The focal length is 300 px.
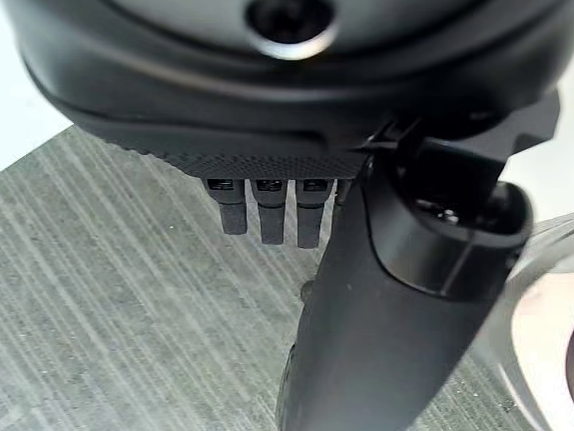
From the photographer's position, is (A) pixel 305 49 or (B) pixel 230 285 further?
(B) pixel 230 285

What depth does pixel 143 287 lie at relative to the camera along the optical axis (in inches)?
22.57

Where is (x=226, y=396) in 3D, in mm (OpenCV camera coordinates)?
(-114, 339, 554)

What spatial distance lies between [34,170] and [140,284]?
293mm

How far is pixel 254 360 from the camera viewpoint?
22.21 inches

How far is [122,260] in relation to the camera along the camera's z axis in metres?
0.58

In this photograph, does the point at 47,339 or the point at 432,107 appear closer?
the point at 432,107

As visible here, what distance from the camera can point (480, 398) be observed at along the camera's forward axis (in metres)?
0.56

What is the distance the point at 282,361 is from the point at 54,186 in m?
0.54

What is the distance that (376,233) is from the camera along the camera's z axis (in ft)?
0.18

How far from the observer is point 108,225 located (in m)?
0.58

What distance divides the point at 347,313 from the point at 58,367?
699mm

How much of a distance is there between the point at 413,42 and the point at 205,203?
57.2 cm

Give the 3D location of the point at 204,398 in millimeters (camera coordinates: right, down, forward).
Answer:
(-155, 341, 553)

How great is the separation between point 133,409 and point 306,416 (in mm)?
621

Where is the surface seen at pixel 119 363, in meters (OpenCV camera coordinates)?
(-0.311, 0.274, 0.555)

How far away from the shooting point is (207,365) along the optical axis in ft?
1.84

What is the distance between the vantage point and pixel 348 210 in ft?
0.21

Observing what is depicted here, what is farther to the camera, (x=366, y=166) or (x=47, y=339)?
(x=47, y=339)

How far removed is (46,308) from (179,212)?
0.30 metres

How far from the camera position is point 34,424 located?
0.53 metres
